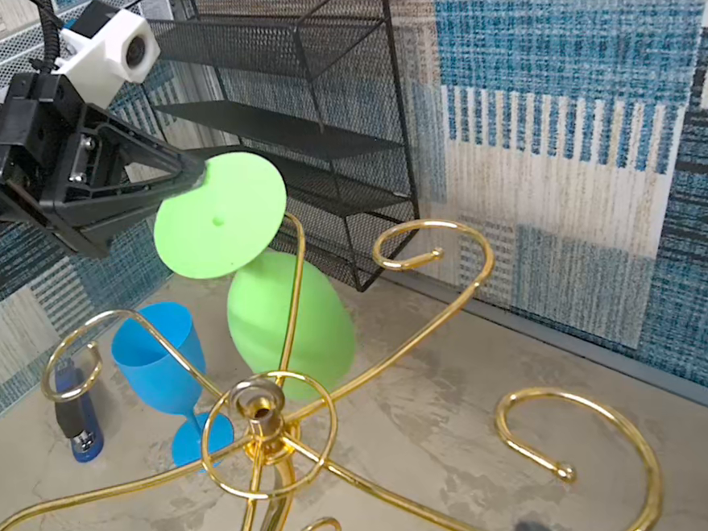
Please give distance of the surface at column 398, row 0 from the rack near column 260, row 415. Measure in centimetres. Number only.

48.1

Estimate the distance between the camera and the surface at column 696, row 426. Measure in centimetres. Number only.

57.3

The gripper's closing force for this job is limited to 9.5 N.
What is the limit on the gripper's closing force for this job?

The closing force is limited to 9.5 N.

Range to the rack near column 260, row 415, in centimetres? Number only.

21.5

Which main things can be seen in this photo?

There is a green goblet, a blue goblet, a gold metal stand with curled arms, a black mesh shelf rack, a small blue and black object, and a black robot gripper.

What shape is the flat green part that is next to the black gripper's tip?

It is a round, flat disc.

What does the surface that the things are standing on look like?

It is a grey-beige surface with a mottled, marble-like pattern.

